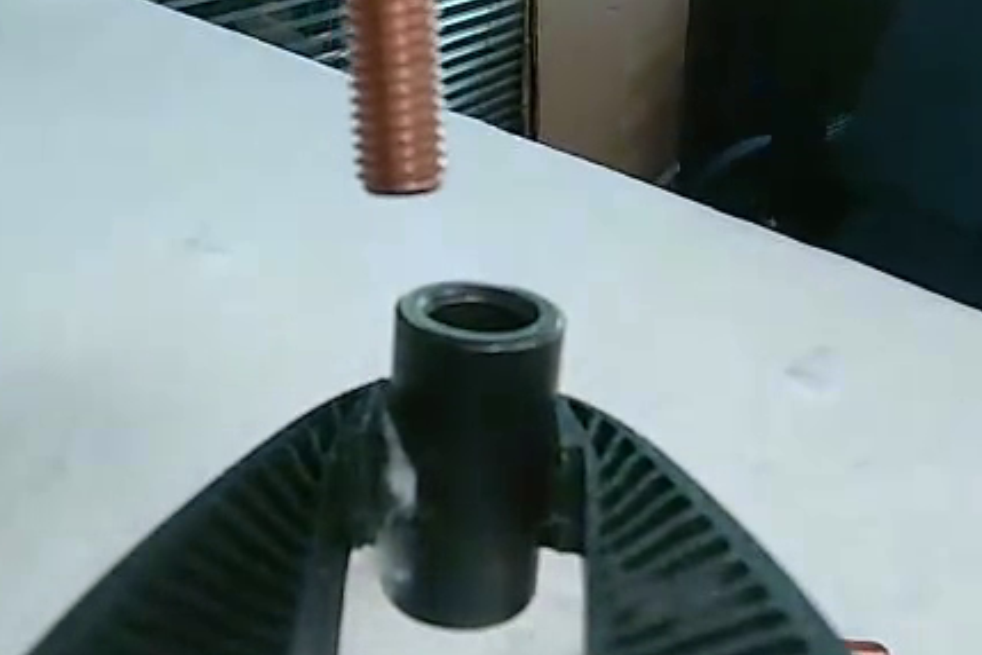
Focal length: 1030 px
How broad is the black sleeve seen at (474, 438)? [cm] Return JSON. -> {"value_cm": 2.0}
What's the distance from my viewpoint to the black sleeve seen at (474, 438)? [cm] Return JSON. -> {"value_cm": 11.5}
how long the black sleeve seen at (474, 438) in real life
[cm] Return JSON. -> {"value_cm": 4.1}
